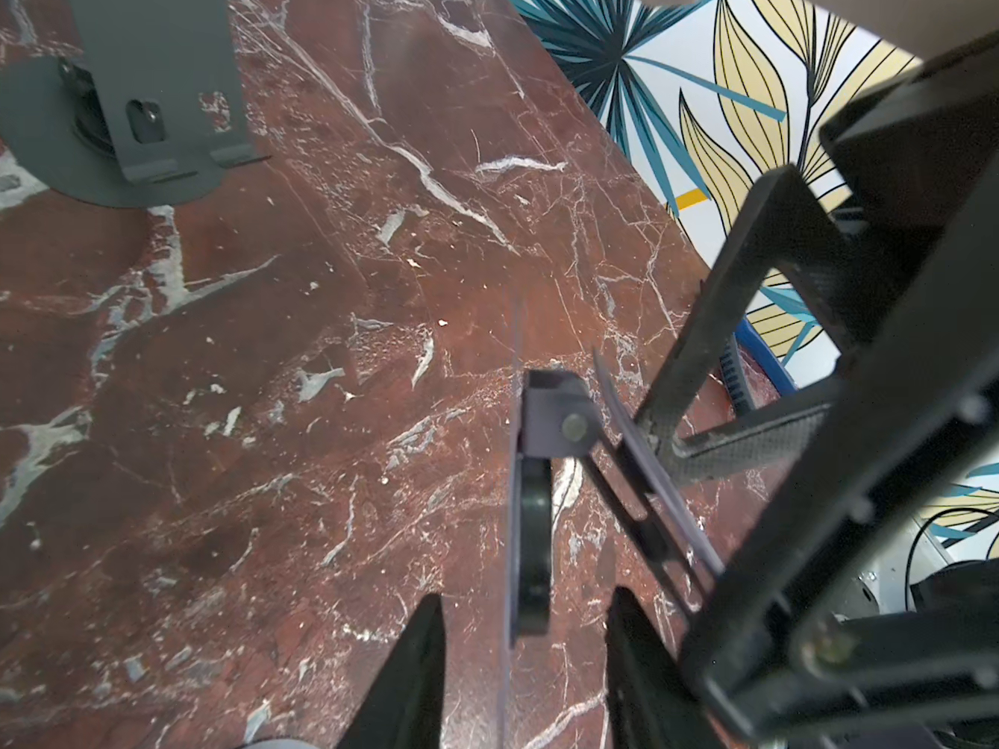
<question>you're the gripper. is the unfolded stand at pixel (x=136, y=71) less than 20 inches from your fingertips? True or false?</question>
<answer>true</answer>
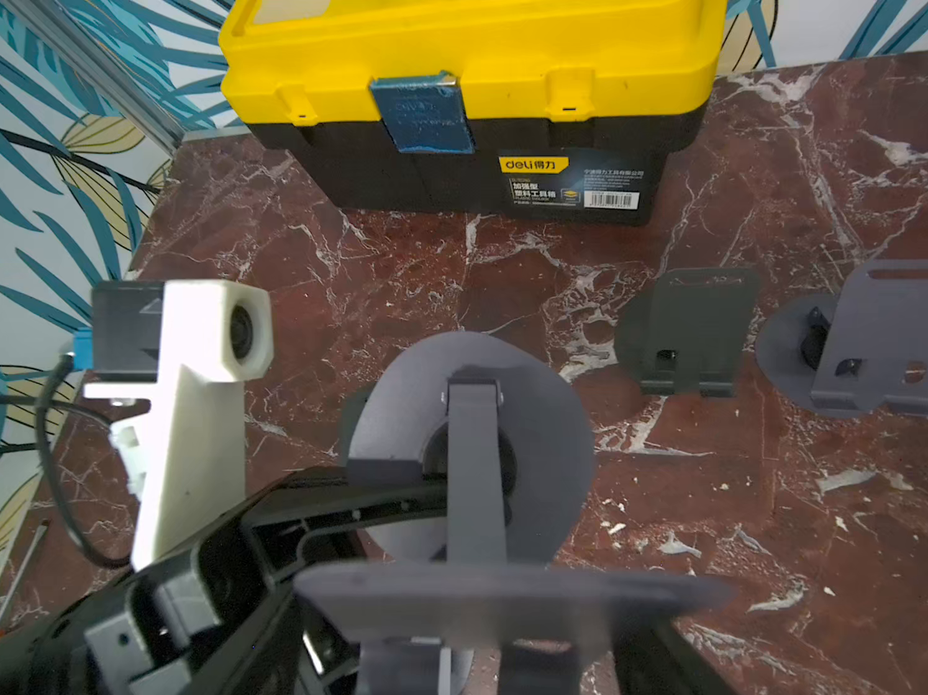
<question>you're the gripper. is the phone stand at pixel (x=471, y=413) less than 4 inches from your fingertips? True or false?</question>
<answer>true</answer>
